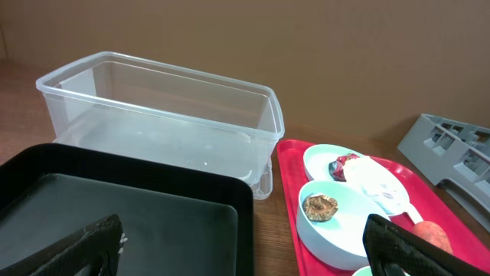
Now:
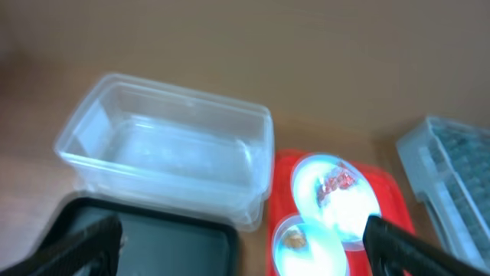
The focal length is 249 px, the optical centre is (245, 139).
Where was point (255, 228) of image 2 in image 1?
[266, 197]
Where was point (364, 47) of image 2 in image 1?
[351, 32]
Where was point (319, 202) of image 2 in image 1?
[334, 179]
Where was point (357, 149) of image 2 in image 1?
[359, 145]
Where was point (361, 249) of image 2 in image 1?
[395, 222]
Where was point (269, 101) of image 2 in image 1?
hidden
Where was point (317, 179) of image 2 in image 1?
[326, 160]
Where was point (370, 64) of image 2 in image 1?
[358, 50]
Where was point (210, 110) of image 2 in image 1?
[208, 83]
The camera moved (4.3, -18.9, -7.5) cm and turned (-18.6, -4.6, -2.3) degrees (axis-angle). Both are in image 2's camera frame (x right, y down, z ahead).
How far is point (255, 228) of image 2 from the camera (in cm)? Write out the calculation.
Match in image 1: (266, 197)
Lens distortion: small
With the camera's turn undone = (266, 197) rotated by (18.6, 4.6, 2.3) degrees = (285, 116)
Shift in y = 116 - 228 = -112 px
Pixels from centre = 116 - 139 = -23 px
Depth = (focal length * move down - pixels from centre * move ahead) / shift = (249 * (-18.9) - (-23) * (-7.5)) / (-112) = (-4706.1 - 172.5) / (-112) = -4878.6 / (-112) = 43.6 cm
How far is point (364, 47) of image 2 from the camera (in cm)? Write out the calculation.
Match in image 1: (351, 32)
Lens distortion: small
With the camera's turn undone = (351, 32) rotated by (18.6, 4.6, 2.3) degrees = (412, -86)
Shift in y = -86 - 47 = -133 px
Pixels from centre = -86 - 139 = -225 px
Depth = (focal length * move down - pixels from centre * move ahead) / shift = (249 * (-18.9) - (-225) * (-7.5)) / (-133) = (-4706.1 - 1687.5) / (-133) = -6393.6 / (-133) = 48.1 cm
